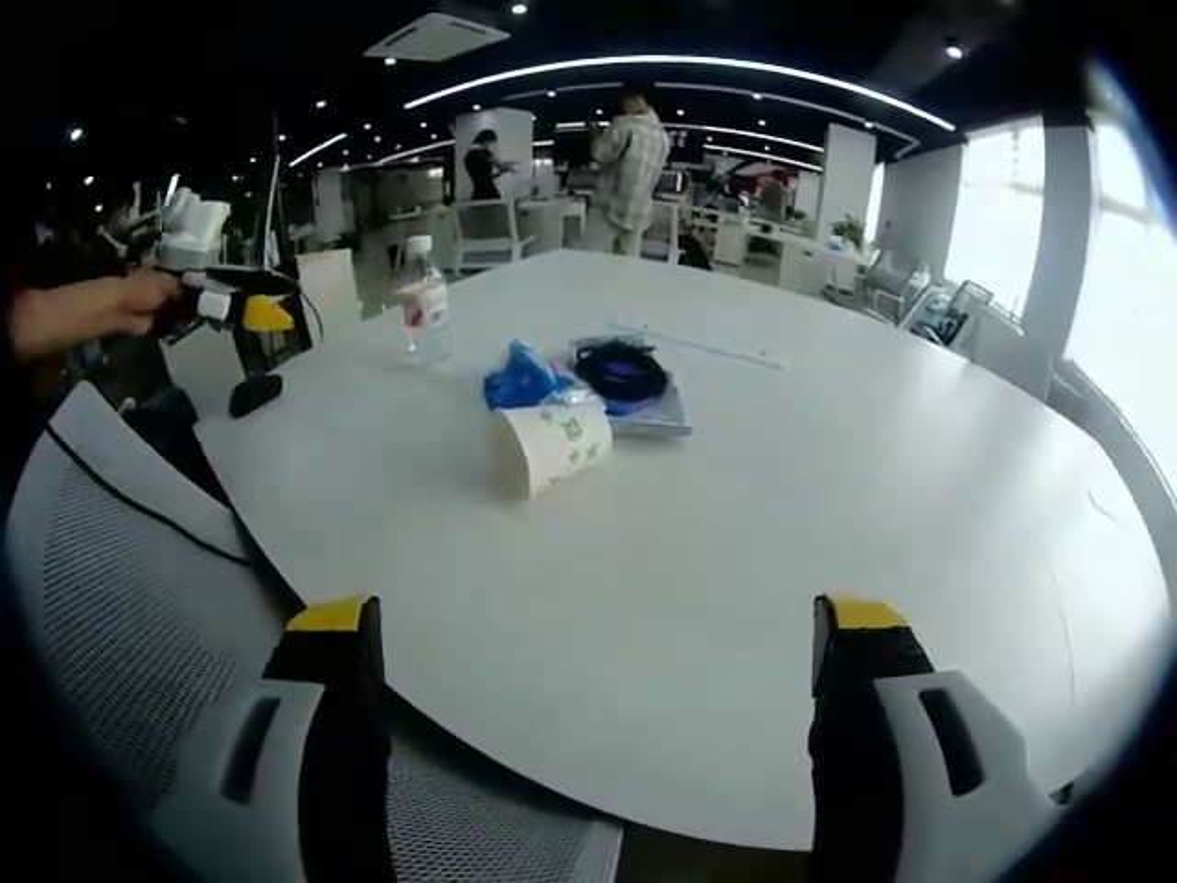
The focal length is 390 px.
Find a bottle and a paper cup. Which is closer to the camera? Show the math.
Bottle: at (418, 289), depth ≈ 41.6 cm
Paper cup: at (545, 442), depth ≈ 29.0 cm
Comparison: 29.0 < 41.6
Answer: paper cup
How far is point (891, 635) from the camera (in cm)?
6.7
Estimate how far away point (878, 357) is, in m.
0.626
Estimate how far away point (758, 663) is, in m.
0.195
